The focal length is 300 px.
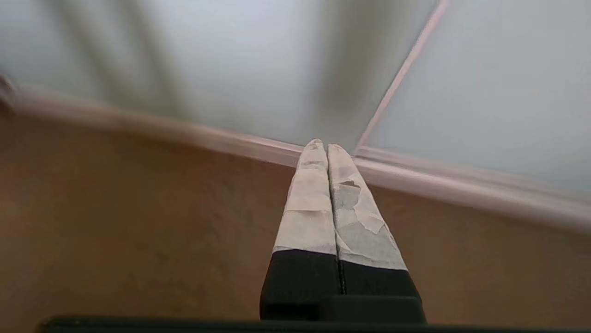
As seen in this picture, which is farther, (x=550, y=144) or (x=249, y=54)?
(x=550, y=144)

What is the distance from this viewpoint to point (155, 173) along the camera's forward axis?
0.711 metres

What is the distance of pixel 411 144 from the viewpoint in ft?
1.996

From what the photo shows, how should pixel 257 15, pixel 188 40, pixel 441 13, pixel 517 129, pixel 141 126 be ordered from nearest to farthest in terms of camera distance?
pixel 441 13, pixel 257 15, pixel 188 40, pixel 517 129, pixel 141 126

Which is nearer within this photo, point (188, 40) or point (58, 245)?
point (188, 40)

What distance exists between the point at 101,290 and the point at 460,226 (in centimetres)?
83.3

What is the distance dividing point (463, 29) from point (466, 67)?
6.7 centimetres

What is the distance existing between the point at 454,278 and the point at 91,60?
90.2 cm

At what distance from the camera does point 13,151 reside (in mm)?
690

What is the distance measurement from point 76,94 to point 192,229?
0.403 meters

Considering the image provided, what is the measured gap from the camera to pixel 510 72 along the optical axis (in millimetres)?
424

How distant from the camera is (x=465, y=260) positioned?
721 millimetres

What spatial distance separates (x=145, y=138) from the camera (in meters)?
0.745

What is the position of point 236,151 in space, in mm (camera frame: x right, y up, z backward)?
(-153, 45, -743)

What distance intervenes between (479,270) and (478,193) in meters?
0.187

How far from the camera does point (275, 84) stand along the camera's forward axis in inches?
20.76

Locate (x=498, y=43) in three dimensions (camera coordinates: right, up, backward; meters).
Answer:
(0.267, 0.166, -0.389)

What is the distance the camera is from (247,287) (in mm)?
630

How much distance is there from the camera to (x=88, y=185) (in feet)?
2.225

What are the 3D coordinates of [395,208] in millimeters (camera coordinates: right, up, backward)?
(247, -100, -749)

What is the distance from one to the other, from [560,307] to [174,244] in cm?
91.9

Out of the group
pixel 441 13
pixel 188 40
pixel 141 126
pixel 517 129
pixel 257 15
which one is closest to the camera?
pixel 441 13

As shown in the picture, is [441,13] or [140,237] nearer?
[441,13]
